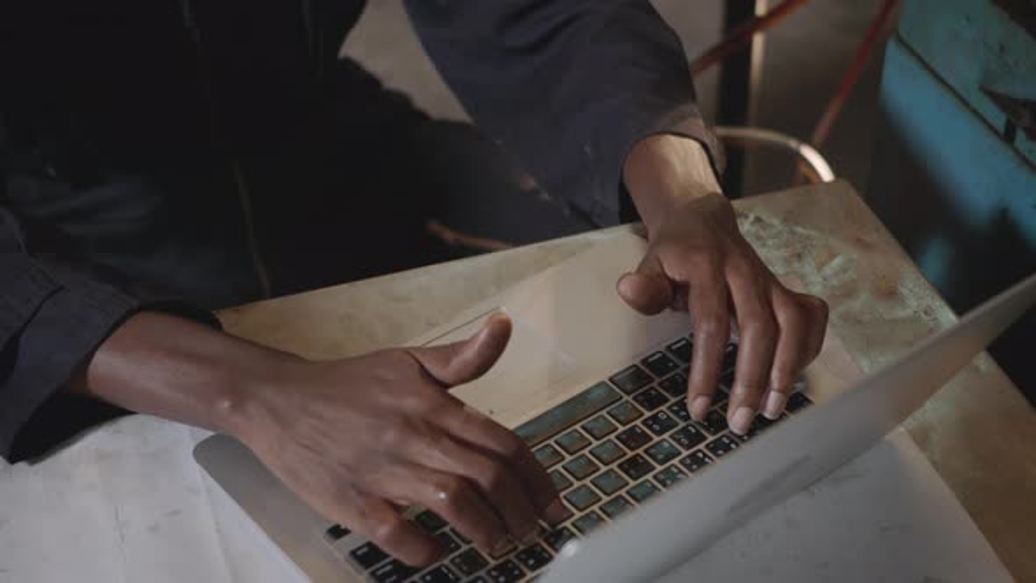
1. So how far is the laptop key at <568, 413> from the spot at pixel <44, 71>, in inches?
23.7 inches
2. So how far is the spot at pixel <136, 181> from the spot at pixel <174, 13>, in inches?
6.3 inches
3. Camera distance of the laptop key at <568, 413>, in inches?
48.9 inches
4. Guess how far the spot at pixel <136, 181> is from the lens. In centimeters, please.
162.7 centimeters
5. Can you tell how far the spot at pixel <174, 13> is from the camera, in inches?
62.7 inches
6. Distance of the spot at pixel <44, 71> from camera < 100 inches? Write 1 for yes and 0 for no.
1
